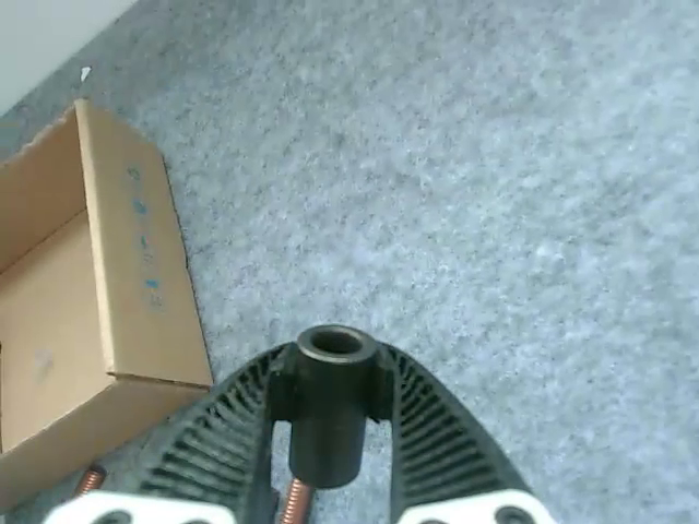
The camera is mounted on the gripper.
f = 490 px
[request] Which is the more faraway one, point x=605, y=194 or the black sleeve at x=330, y=404?
[reply] point x=605, y=194
[request] Which lies at a shorter distance from the camera: point x=197, y=276 or point x=607, y=449?
[reply] point x=607, y=449
[request] Depth estimate for point x=192, y=310, please.
[reply] around 23.7 cm
